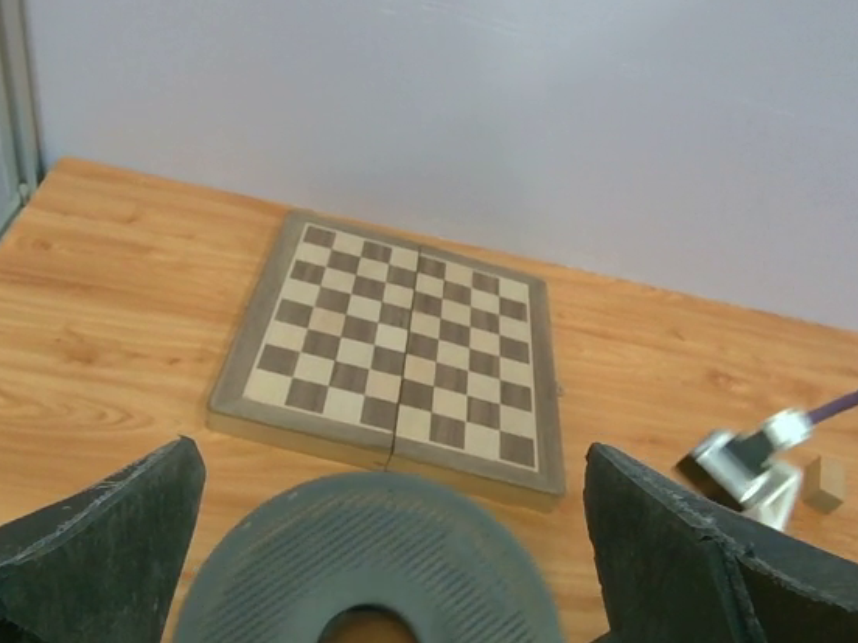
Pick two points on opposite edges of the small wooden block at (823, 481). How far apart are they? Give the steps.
True size: about 5.1 cm
Endpoints: (823, 458), (823, 511)
Size in pixels = 511 - 458 = 53 px
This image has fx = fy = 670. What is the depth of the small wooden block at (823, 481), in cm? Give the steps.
Distance = focal length * true size / size in pixels = 670 * 5.1 / 53 = 64.5 cm
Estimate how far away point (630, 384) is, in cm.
68.6
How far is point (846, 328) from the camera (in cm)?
88.2
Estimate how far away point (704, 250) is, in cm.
79.5
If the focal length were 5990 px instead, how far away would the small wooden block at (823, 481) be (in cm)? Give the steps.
Distance = focal length * true size / size in pixels = 5990 * 5.1 / 53 = 576.4 cm
